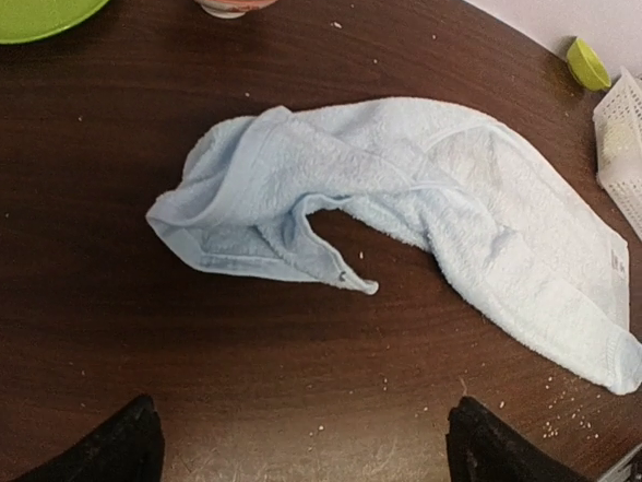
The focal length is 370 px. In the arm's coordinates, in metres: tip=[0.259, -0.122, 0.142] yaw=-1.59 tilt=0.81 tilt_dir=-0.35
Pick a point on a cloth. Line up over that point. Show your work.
Cloth: pixel (437, 175)
Spot straight below the gripper: (236, 381)
Error right in the picture ≈ 0.155 m
Error up in the picture ≈ 0.160 m
Picture right, in the arm's axes = (cos(yaw), sin(yaw)) = (cos(-1.59), sin(-1.59)) = (-0.019, -1.000)
Picture up, in the arm's axes = (-sin(yaw), cos(yaw)) = (1.000, -0.019)
Move = error right · picture right + error up · picture up = 0.155 · (-0.019, -1.000) + 0.160 · (1.000, -0.019) = (0.157, -0.158) m
Goal = tip + move = (0.259, -0.122) + (0.157, -0.158) = (0.416, -0.280) m
Length of the move = √(0.157² + (-0.158)²) = 0.223 m
Lined up to begin with (within 0.02 m)? 0.223 ≥ 0.02, so no
